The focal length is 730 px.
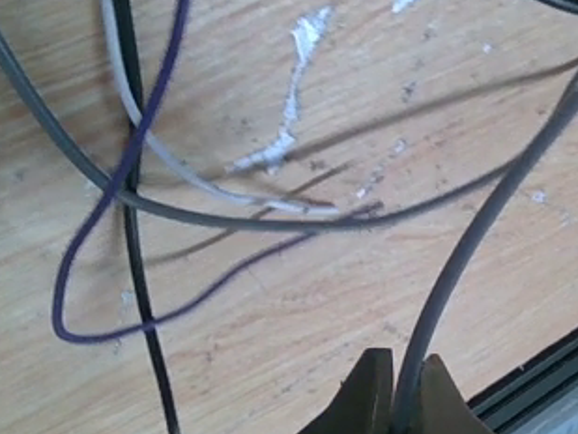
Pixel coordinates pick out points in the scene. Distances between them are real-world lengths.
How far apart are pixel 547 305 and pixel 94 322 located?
20.1 centimetres

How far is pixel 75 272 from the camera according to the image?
0.537 ft

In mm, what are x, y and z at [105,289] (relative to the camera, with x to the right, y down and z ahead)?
(-41, 16, 171)

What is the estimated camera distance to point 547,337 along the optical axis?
323 mm

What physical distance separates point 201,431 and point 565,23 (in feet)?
0.521

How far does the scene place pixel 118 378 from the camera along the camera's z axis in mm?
191

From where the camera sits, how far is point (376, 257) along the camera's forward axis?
216mm

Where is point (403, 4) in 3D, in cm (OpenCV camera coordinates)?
(2.5, -4.7, 16.5)

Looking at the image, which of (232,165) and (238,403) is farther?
(238,403)

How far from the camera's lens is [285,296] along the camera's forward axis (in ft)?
0.674

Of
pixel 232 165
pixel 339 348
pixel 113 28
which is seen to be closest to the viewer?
pixel 113 28

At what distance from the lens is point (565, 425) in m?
0.406

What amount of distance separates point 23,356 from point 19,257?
0.028 m

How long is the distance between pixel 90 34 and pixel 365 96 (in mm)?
66

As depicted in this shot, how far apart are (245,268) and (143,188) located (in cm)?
4.1

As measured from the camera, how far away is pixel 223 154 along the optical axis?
165 millimetres

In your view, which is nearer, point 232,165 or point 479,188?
point 232,165

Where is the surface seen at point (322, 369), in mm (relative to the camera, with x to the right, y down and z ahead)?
(11, 50, 238)

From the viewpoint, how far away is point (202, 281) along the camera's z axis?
0.608ft

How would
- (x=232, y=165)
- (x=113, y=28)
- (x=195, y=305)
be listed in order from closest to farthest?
(x=113, y=28) < (x=232, y=165) < (x=195, y=305)

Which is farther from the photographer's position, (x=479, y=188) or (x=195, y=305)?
(x=479, y=188)

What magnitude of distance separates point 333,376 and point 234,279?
71 millimetres

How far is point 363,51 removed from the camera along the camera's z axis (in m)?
0.167
